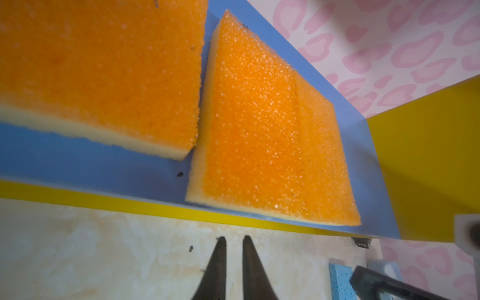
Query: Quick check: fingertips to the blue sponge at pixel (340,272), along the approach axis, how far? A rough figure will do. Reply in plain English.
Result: Around 15 centimetres forward.
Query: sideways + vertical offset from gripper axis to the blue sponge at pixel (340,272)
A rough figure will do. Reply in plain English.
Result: Move 23 centimetres to the right and 29 centimetres down to align with the blue sponge at pixel (340,272).
